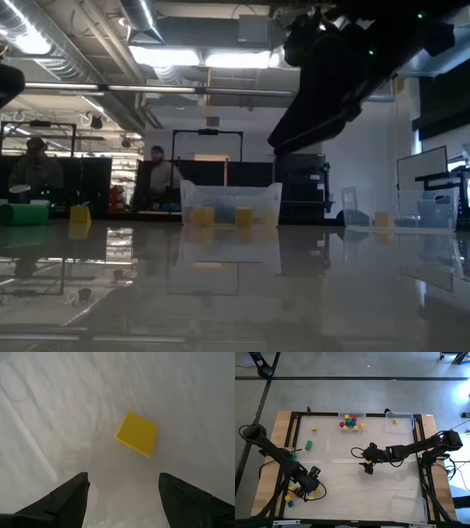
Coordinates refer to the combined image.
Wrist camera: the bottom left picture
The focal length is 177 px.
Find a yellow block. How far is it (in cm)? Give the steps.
Pixel: (137, 433)
Edge pixels: (121, 423), (156, 442)
Size in pixels = √((156 − 121)² + (442 − 423)²) = 40 px
Actual size ≈ 3.4 cm
Depth = focal length × actual size / size in pixels = 177 × 3.4 / 40 = 15.0 cm
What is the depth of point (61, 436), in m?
0.155
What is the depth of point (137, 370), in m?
0.151
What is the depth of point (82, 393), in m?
0.152
